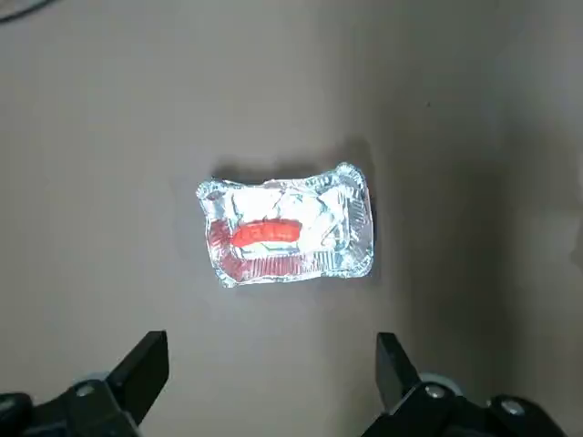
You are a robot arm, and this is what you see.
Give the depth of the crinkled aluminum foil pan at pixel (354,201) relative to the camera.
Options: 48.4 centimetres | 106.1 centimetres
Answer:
48.4 centimetres
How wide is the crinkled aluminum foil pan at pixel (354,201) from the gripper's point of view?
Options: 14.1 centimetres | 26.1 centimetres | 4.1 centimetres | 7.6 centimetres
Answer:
14.1 centimetres
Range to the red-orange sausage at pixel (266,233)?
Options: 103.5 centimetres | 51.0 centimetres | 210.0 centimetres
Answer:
51.0 centimetres
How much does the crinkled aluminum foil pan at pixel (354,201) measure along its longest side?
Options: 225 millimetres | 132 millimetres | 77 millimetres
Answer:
225 millimetres
